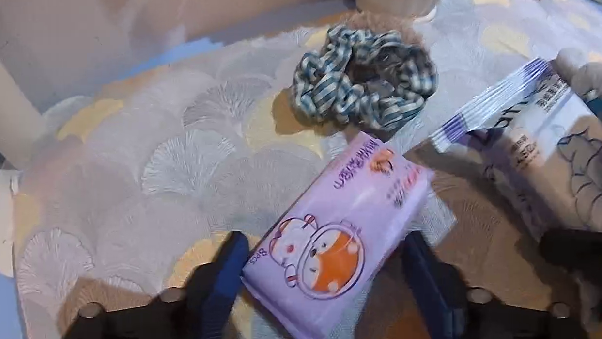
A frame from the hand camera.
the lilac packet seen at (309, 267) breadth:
0.039 metres
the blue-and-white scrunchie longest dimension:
0.068 metres
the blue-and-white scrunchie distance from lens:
0.135 metres
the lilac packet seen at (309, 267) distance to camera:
0.095 metres
